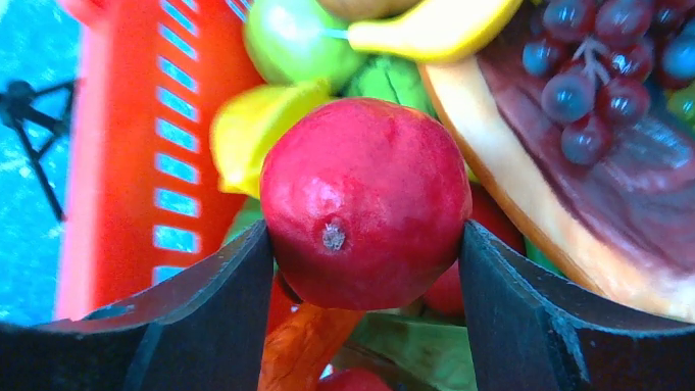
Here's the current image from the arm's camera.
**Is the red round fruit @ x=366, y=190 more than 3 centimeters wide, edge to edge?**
Yep.

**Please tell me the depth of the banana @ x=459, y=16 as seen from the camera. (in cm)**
19.9

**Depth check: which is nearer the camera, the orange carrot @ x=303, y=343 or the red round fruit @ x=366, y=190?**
red round fruit

